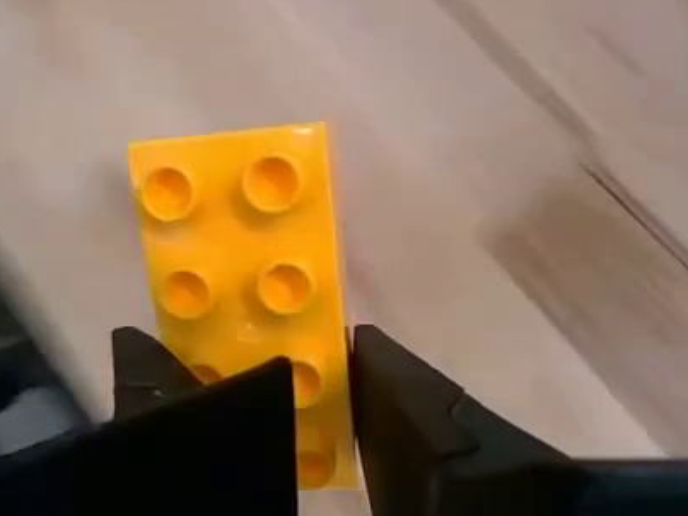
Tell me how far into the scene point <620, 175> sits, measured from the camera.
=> Roughly 15.8cm from the viewpoint.
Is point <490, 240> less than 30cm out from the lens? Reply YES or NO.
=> YES
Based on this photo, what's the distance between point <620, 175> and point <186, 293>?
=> Estimated: 12.4cm.
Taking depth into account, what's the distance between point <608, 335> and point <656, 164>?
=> 4.9cm or so.
